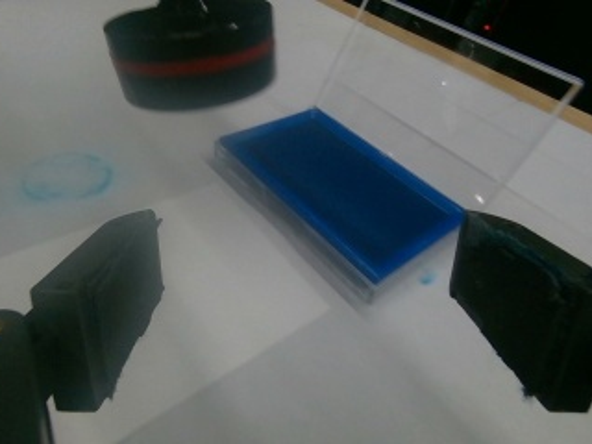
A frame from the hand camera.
| pixel (200, 293)/pixel (311, 82) closer to camera | Pixel (200, 293). |
| pixel (565, 87)/pixel (463, 420) closer to camera | Pixel (463, 420). |
| pixel (474, 378)/pixel (417, 215) closer to camera | Pixel (474, 378). |
| direct distance pixel (252, 348)–pixel (474, 378) | 3.8 in. |
| pixel (252, 348) z-depth | 6.7 in. |
